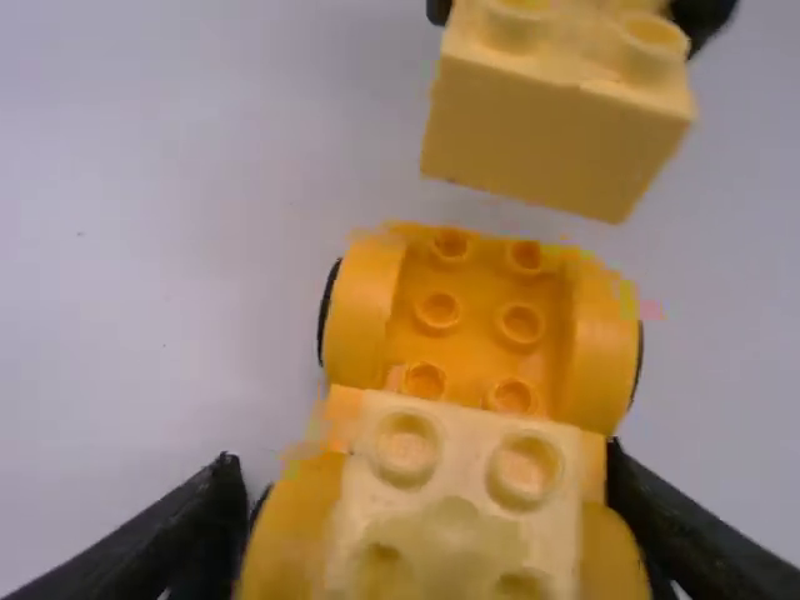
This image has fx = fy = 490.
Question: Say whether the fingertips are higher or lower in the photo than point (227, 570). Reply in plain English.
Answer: The fingertips are higher in the photo.

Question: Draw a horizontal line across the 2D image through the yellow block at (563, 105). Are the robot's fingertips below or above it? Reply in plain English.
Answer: In the 2D image, the robot's fingertips are below the yellow block at (563, 105).

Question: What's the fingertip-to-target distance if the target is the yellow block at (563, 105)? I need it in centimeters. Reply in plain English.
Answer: 7cm, roughly.

